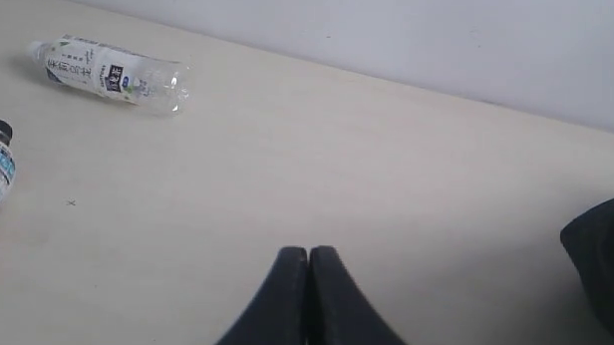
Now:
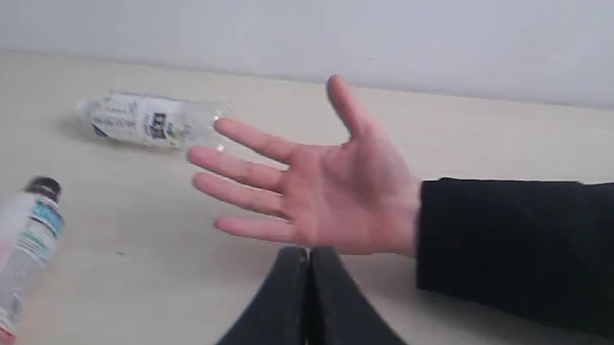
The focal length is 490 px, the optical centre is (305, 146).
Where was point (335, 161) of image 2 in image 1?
moved
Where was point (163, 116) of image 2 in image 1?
[120, 69]
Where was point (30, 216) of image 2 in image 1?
out of view
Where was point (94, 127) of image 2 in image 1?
[47, 70]
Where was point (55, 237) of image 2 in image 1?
[6, 181]
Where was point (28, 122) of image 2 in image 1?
out of view
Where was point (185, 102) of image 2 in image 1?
[144, 58]
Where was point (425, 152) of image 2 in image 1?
[367, 133]
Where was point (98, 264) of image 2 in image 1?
[47, 210]
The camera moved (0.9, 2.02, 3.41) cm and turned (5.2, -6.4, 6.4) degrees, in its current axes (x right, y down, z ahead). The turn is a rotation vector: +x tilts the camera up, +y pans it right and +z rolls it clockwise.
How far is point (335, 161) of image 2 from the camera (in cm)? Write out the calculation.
Match in image 1: it moved, so can't triangulate
Estimated depth ~ 35.8 cm
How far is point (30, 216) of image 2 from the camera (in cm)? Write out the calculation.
Match in image 1: out of view, so can't triangulate
Estimated depth ~ 43.0 cm
